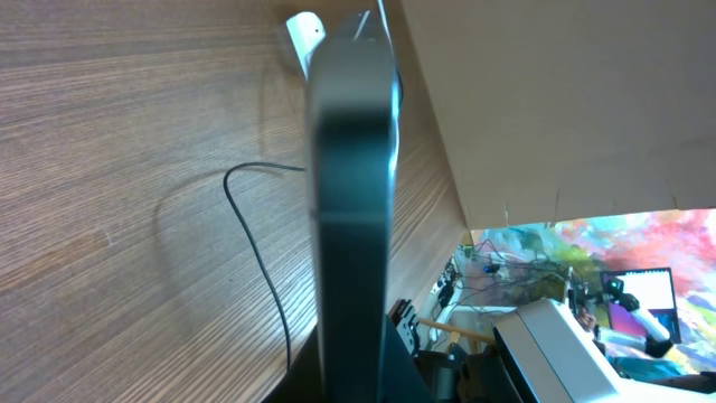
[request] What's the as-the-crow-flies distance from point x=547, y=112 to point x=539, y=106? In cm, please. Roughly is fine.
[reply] 2 cm
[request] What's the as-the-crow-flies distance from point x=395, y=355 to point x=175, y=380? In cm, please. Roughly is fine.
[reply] 37 cm
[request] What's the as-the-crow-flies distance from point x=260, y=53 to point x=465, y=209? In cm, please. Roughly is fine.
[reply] 69 cm
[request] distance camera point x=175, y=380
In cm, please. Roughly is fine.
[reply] 36 cm
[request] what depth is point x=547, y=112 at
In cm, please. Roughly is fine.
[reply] 77 cm
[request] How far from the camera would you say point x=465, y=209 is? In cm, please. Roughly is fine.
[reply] 98 cm
